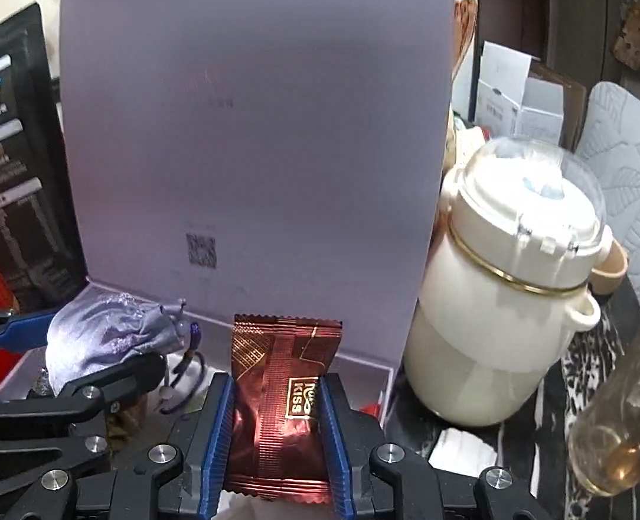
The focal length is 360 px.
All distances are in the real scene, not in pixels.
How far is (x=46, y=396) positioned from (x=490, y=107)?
2.396 ft

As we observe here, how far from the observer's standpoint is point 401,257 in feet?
0.50

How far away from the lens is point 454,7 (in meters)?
0.10

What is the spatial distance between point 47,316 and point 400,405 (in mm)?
214

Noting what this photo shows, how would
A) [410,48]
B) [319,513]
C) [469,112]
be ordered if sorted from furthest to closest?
1. [469,112]
2. [319,513]
3. [410,48]

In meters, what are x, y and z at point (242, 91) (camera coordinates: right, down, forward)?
(-0.031, -0.073, 0.143)

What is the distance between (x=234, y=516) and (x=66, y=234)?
0.795ft

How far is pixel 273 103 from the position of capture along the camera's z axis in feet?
0.46

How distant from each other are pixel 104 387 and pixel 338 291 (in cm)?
11.1

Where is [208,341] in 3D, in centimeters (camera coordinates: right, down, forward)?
(-6.9, 5.0, 21.4)

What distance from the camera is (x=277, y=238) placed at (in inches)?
6.63

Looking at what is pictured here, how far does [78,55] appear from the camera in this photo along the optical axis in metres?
0.15

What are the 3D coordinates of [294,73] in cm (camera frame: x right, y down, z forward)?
(-0.8, -7.5, 13.3)

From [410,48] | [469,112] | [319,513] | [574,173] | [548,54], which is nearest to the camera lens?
[410,48]

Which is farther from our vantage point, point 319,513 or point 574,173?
point 319,513

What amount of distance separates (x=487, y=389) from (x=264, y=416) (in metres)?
0.13

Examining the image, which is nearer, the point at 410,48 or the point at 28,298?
the point at 410,48

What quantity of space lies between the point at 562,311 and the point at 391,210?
0.09m

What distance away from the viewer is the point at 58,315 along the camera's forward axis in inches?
5.46

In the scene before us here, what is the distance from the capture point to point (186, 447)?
2.99 inches

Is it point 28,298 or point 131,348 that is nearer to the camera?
point 131,348

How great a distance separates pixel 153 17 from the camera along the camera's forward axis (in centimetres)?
13.5

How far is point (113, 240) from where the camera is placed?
204 millimetres
